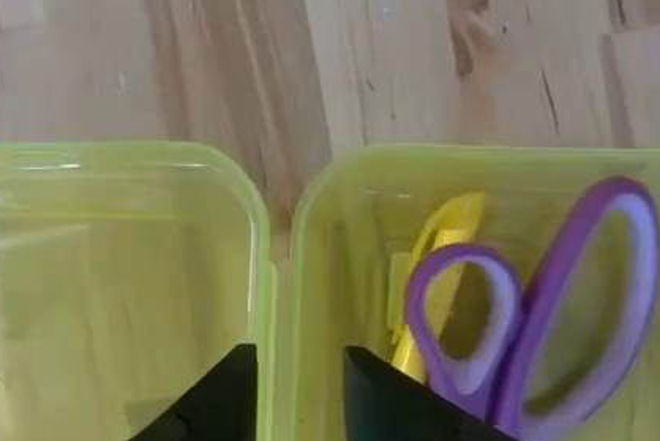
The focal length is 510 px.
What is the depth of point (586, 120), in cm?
16.2
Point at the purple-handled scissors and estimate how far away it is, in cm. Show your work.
Position in the image: (480, 381)
Endpoints: (429, 374), (659, 278)
Span in the image = sqrt((659 - 429)^2 + (374 - 278)^2) = 249 px
True span ≈ 7.8 cm
Depth = focal length * true span / span in the image = 510 * 7.8 / 249 = 16.0 cm
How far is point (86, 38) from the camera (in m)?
0.176
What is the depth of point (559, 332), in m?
0.166
